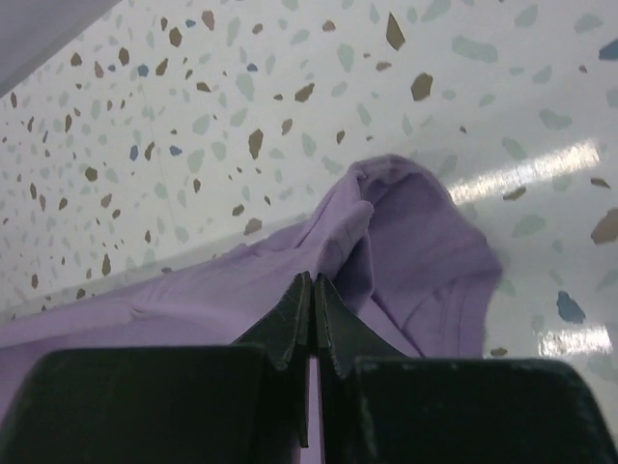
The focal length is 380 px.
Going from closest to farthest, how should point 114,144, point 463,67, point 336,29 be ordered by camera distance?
point 463,67, point 336,29, point 114,144

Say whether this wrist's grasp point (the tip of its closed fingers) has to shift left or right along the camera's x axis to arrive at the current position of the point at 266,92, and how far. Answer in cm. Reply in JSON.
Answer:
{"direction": "left", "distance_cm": 4.1}

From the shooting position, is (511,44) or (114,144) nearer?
(511,44)

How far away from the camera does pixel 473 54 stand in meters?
0.247

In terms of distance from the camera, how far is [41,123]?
449 mm

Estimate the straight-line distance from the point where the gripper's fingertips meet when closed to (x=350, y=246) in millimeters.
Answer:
27

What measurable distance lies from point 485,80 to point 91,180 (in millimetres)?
399

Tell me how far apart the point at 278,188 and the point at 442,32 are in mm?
164

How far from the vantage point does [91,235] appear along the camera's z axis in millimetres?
420

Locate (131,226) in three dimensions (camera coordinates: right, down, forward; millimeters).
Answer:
(-192, -12, 392)

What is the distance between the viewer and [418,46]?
0.858ft

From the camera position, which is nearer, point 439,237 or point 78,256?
point 439,237

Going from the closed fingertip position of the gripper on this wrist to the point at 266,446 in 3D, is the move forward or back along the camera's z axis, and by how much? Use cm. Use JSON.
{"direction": "back", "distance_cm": 10.3}

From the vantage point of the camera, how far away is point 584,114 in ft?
0.733

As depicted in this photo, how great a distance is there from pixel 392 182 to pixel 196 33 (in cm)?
23.9

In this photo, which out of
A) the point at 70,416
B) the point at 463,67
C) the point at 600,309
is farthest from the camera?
the point at 463,67

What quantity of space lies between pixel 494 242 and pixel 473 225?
17 mm

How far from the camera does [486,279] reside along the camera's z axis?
242 millimetres

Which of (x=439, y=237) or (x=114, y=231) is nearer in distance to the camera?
(x=439, y=237)

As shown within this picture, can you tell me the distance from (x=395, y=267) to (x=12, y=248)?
20.05 inches

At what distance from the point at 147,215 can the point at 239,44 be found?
0.610ft

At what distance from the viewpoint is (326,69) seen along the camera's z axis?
0.291 metres

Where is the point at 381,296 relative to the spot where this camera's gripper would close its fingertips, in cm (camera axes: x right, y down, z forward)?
(4.5, 2.1, 10.4)

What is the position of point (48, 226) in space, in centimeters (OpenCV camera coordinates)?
(-32.3, -1.4, 45.3)

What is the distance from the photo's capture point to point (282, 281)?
260 millimetres

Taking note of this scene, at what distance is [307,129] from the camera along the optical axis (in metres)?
0.301

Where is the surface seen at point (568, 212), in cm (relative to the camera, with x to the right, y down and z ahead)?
(15.4, -1.6, 23.0)
